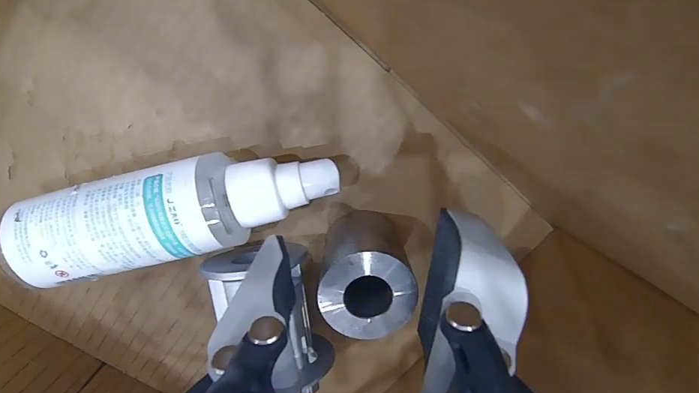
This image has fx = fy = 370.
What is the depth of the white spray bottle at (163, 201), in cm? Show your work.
Actual size ≈ 3.9 cm
Endpoints: (156, 166), (177, 260)
Apparent size = sqrt((177 - 156)^2 + (260 - 166)^2) = 96 px
Distance from the camera = focal length * actual size / apparent size = 370 * 3.9 / 96 = 15.0 cm
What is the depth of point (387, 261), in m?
0.140
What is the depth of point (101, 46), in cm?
14.7
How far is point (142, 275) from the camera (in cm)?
18.9
